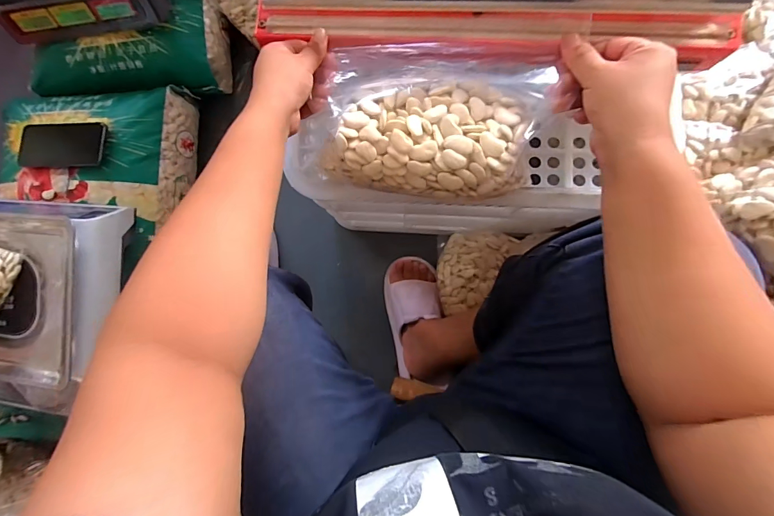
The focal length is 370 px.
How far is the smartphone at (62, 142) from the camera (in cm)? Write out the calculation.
Opposite edges: (19, 147), (104, 144)
Physical size across the view ≈ 15.0 cm
Apparent size = sqrt((104 - 19)^2 + (147 - 144)^2) = 85 px
Distance = focal length * physical size / apparent size = 370 * 15.0 / 85 = 65.3 cm
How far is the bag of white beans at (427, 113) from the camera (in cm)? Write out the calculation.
Opposite edges: (312, 95), (550, 119)
Physical size across the view ≈ 22.6 cm
Apparent size = sqrt((550 - 312)^2 + (119 - 95)^2) = 239 px
Distance = focal length * physical size / apparent size = 370 * 22.6 / 239 = 35.0 cm
